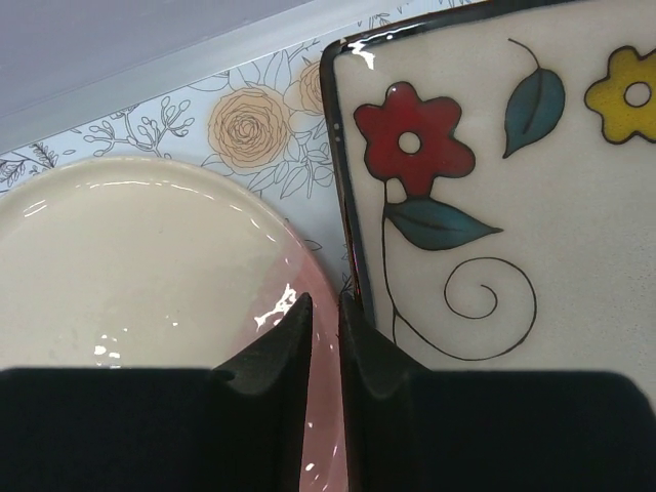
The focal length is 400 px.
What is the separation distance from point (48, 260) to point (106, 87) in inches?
3.42

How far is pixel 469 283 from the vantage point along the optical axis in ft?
0.48

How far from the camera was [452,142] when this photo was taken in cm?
14.5

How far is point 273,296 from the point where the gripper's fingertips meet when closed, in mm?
29

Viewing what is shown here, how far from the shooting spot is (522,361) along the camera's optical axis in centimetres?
14.4

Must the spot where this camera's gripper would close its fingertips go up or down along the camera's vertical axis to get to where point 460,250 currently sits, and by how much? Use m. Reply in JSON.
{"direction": "up", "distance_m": 0.019}

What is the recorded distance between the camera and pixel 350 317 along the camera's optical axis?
0.12 m

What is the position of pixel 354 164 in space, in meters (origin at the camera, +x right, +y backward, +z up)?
(0.009, -0.148, 0.032)

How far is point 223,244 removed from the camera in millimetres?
173

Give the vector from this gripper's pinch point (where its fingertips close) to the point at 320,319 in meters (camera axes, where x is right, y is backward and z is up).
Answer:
(-0.002, -0.016, -0.009)

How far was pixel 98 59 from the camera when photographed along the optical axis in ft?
0.62

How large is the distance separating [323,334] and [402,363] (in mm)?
84

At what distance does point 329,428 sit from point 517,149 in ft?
0.42

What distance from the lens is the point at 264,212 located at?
172 mm

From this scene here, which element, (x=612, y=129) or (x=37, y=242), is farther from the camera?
(x=37, y=242)

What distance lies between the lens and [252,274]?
6.70 inches

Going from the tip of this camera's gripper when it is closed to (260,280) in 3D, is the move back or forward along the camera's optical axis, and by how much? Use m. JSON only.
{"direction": "forward", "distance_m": 0.020}

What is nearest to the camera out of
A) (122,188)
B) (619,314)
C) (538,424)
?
(538,424)

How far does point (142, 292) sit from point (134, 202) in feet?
0.13

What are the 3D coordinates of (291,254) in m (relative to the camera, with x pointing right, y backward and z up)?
(-0.015, -0.168, -0.002)

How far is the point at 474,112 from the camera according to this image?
144mm

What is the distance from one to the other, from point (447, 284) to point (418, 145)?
0.05 metres

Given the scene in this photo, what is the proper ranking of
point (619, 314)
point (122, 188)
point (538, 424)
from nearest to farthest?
point (538, 424), point (619, 314), point (122, 188)

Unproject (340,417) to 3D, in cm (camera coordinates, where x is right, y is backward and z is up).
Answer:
(0.5, -16.2, -6.7)

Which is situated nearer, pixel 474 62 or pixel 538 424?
pixel 538 424

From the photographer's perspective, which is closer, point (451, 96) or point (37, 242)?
point (451, 96)
